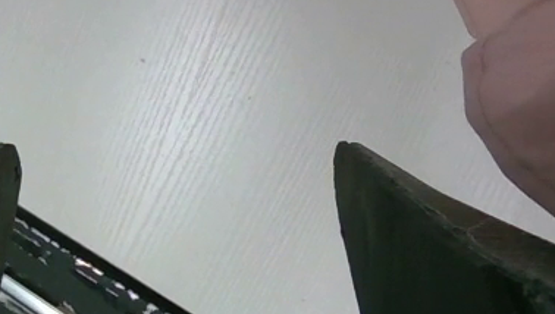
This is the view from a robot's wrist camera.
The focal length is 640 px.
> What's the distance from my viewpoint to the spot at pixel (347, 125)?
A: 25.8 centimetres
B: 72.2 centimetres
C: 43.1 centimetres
C
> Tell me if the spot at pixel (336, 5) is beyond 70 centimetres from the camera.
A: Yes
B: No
B
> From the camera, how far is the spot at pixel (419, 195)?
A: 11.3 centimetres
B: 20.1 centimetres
A
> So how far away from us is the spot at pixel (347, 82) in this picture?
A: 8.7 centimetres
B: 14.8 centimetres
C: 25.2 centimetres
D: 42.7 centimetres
D
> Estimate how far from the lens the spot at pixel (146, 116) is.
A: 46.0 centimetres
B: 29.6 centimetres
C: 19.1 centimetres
A
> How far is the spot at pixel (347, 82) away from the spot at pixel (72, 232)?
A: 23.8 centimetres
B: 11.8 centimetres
A
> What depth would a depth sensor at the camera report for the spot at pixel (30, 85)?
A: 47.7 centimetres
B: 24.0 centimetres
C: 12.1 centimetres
A
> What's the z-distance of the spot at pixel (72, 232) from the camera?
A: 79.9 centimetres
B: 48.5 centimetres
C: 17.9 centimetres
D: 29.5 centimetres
B
